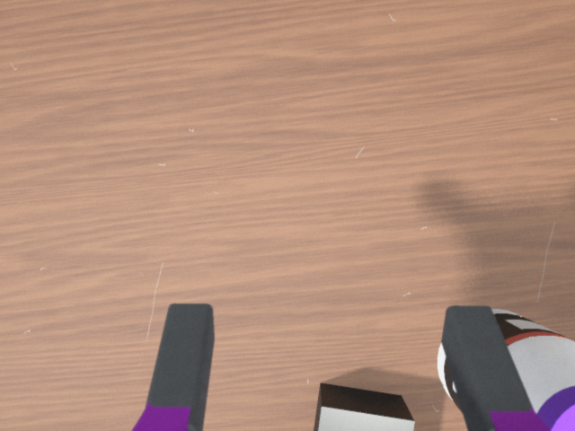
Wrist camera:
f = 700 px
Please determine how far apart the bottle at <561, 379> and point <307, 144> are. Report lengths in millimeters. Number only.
142

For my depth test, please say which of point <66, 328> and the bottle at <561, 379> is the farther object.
point <66, 328>

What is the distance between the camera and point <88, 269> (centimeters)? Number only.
30.4

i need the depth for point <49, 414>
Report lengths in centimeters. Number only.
30.5

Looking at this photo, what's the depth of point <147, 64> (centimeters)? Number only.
30.3

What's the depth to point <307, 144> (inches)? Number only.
11.9

